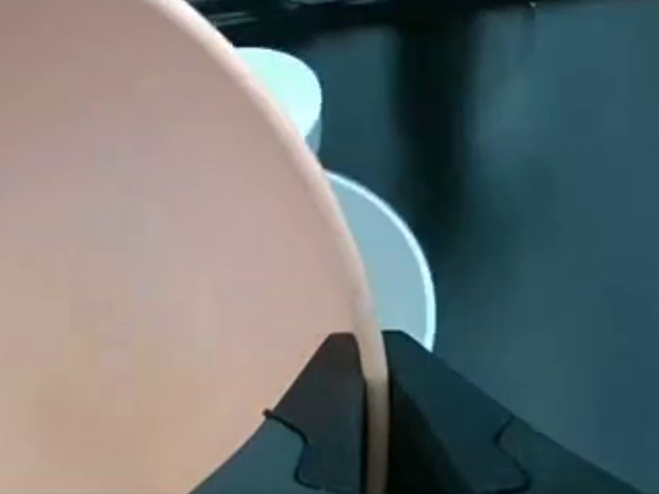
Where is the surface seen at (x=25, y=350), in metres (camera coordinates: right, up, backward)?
(-0.065, -0.022, -0.140)

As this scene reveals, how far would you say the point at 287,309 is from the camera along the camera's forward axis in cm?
11.7

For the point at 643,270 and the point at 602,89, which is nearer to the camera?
the point at 643,270

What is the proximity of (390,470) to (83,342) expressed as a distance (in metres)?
0.078

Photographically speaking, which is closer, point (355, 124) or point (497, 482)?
point (497, 482)

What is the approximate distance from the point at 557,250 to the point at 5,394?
328 millimetres

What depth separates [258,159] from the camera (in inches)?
4.23

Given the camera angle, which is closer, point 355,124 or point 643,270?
point 643,270

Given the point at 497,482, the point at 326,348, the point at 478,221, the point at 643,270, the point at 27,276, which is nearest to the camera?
the point at 497,482

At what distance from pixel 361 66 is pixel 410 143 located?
11.1 cm

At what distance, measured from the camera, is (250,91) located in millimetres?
101

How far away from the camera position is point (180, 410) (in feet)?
0.435

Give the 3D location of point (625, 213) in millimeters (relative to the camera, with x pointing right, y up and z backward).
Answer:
(176, 20, -404)

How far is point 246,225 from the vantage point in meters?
0.116

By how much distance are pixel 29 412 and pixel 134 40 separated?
8.5 centimetres

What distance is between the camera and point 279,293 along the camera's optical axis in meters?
0.117

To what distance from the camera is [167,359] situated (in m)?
0.133

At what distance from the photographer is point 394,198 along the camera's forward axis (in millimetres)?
450

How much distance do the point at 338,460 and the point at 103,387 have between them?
0.290 ft

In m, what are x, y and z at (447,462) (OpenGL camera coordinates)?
(0.012, -0.021, -0.066)

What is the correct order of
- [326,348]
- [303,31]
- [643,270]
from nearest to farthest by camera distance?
[326,348], [643,270], [303,31]

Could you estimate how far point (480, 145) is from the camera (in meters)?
0.467

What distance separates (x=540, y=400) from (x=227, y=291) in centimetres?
25.8
